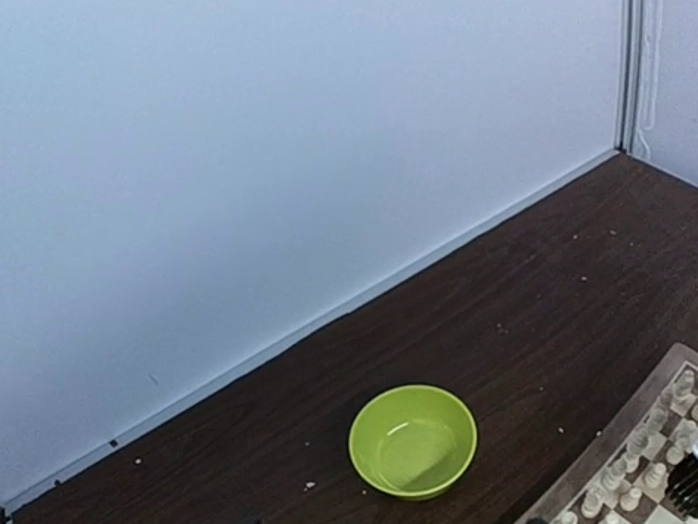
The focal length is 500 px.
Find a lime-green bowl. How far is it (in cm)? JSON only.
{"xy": [412, 439], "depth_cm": 46.1}
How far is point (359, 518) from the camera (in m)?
0.422
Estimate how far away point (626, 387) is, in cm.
47.7
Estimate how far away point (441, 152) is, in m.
0.628
